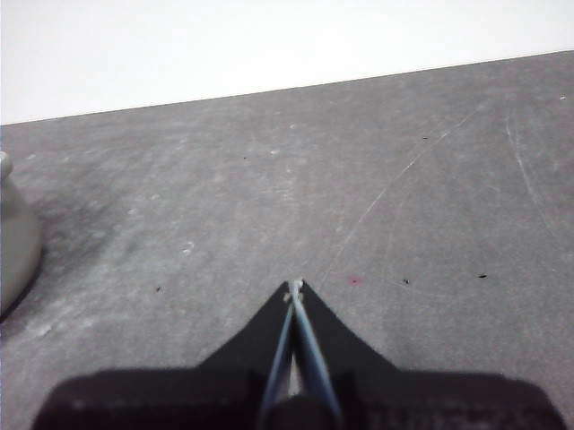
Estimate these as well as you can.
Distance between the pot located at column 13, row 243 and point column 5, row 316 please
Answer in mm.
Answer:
~63 millimetres
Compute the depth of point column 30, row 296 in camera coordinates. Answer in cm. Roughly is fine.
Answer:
Estimated at 35 centimetres.
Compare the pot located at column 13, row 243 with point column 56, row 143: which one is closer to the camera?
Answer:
Looks like the pot located at column 13, row 243.
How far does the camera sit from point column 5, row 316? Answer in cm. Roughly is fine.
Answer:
I'd estimate 33 centimetres.
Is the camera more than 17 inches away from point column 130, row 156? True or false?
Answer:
True.
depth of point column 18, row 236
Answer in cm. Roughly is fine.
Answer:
I'd estimate 33 centimetres.
